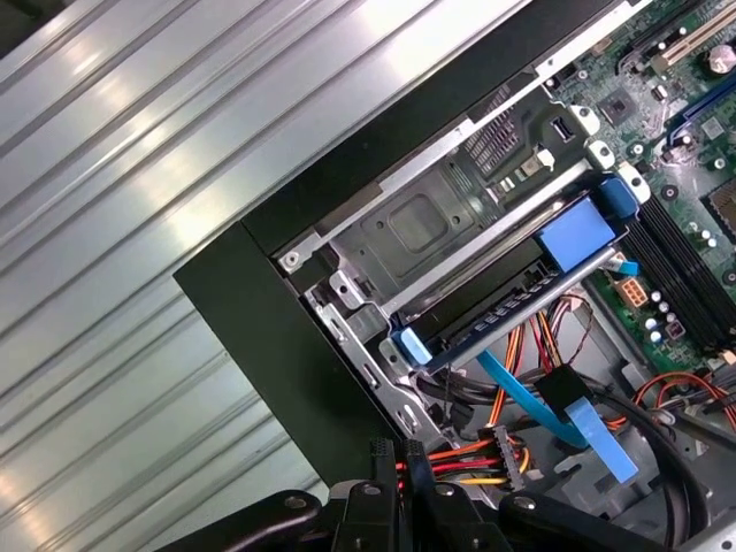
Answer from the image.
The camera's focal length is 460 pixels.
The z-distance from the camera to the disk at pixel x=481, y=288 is 20 centimeters.
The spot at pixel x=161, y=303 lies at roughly 36 centimeters from the camera.
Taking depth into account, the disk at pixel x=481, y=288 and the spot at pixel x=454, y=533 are 12 centimeters apart.
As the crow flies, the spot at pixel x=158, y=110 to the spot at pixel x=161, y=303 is 15 centimeters.
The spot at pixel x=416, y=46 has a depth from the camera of 35 centimeters.
